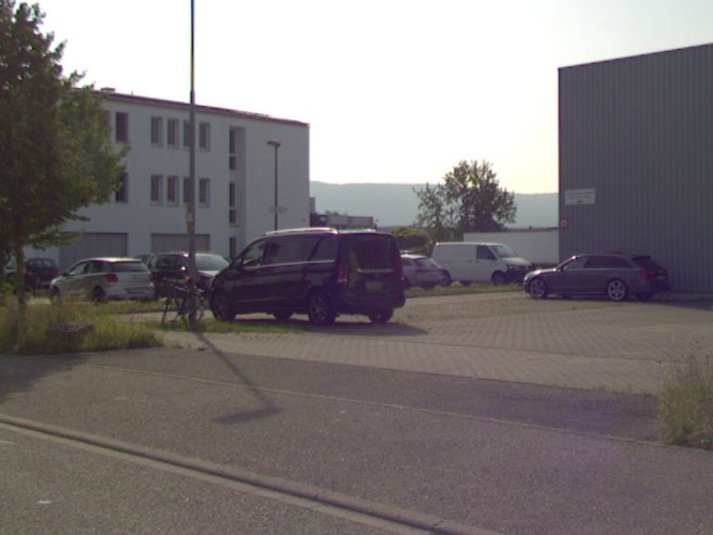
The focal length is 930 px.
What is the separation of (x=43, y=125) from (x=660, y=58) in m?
20.5

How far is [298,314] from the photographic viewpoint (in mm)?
18811

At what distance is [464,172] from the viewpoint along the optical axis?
73639 millimetres

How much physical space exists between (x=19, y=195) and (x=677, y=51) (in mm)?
21281

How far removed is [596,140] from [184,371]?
22.2 metres

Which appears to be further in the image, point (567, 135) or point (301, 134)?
point (301, 134)

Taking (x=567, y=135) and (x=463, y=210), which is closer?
(x=567, y=135)

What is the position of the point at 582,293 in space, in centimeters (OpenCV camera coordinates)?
(708, 78, 2845)

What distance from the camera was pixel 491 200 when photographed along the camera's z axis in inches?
2876

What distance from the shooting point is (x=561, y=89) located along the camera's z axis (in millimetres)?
31888

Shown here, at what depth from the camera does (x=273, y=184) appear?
183ft

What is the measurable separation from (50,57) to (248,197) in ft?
126

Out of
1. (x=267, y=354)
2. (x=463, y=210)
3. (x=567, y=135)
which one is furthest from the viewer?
(x=463, y=210)

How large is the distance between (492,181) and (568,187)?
43.5m

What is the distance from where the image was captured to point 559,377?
1051 cm

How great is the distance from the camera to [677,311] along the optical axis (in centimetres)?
2452

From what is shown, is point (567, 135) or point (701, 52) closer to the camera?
point (701, 52)

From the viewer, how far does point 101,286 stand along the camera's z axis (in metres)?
26.9

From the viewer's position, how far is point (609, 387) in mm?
9722

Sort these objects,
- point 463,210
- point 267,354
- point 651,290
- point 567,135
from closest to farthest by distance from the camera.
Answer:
point 267,354
point 651,290
point 567,135
point 463,210

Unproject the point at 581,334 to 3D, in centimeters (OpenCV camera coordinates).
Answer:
(418, 120, 1692)

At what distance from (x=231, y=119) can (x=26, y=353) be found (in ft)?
132

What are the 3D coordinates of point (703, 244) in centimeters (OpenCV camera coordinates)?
(1089, -70, 2835)
